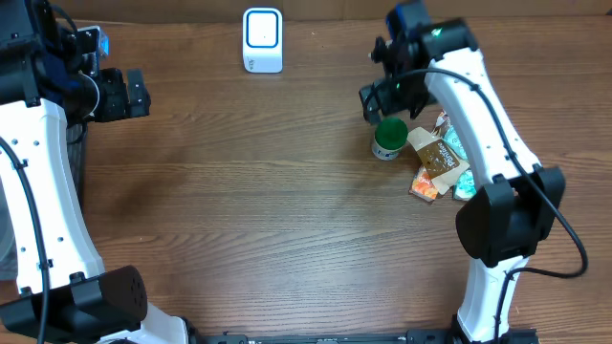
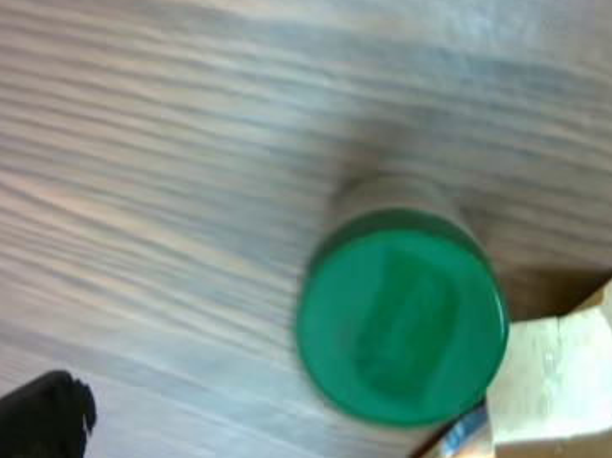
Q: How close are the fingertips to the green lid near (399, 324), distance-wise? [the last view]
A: ~6.9 centimeters
